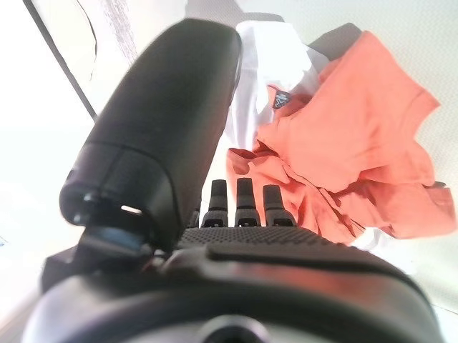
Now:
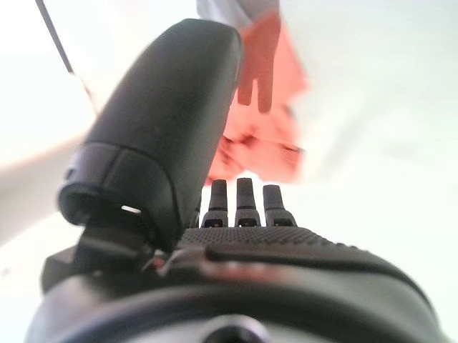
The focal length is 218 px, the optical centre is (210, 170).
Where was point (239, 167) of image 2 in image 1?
[358, 224]
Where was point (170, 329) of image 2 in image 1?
moved
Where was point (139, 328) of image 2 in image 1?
on the gripper
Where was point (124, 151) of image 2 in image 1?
on the gripper
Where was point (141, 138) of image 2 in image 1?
on the gripper
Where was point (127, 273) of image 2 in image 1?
on the gripper
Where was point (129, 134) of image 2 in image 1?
on the gripper
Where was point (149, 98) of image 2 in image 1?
on the gripper
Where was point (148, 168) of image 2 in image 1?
on the gripper
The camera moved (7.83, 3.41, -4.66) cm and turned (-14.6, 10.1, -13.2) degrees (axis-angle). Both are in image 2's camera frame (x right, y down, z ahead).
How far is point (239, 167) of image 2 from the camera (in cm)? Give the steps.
Same point in image 1: (358, 224)
Lens distortion: small
With the camera's turn undone = (358, 224) rotated by (14.6, -10.1, 13.2) degrees = (295, 189)
Parallax in x = 295 - 239 = 56 px
Pixels from centre = 295 - 210 = 85 px
Depth = (focal length * move right - pixels from centre * move ahead) / parallax = (218 * 7.83 - 85 * (-4.66)) / 56 = (1706.94 - (-396.1)) / 56 = 2103.04 / 56 = 37.6 cm
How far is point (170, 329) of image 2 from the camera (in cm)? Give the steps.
Same point in image 1: it moved, so can't triangulate
Depth ~ 4.2 cm
